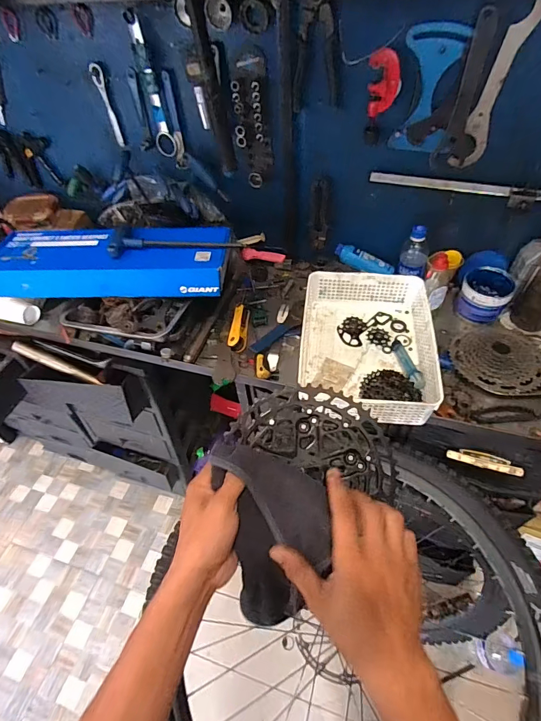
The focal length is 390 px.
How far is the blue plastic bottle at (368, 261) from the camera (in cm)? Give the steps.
Edges: (335, 248), (392, 274)
True size parallel to the image plane: about 15.7 cm
Size in the image = sqrt((392 - 335)^2 + (274 - 248)^2) = 63 px
Depth = focal length * true size / size in the image = 390 * 15.7 / 63 = 97.2 cm
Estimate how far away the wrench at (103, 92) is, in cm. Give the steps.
Edges: (92, 62), (125, 148)
True size parallel to the image plane: about 21.5 cm
Size in the image = sqrt((125 - 92)^2 + (148 - 62)^2) = 92 px
Depth = focal length * true size / size in the image = 390 * 21.5 / 92 = 91.1 cm
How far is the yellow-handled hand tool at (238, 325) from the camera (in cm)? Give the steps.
Edges: (241, 304), (235, 351)
True size parallel to the image plane: about 11.2 cm
Size in the image = sqrt((241 - 235)^2 + (351 - 304)^2) = 47 px
Depth = focal length * true size / size in the image = 390 * 11.2 / 47 = 92.9 cm
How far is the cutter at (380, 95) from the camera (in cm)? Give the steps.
Edges: (383, 47), (377, 143)
True size parallel to the image plane: about 17.9 cm
Size in the image = sqrt((383 - 377)^2 + (143 - 47)^2) = 96 px
Depth = focal length * true size / size in the image = 390 * 17.9 / 96 = 72.7 cm
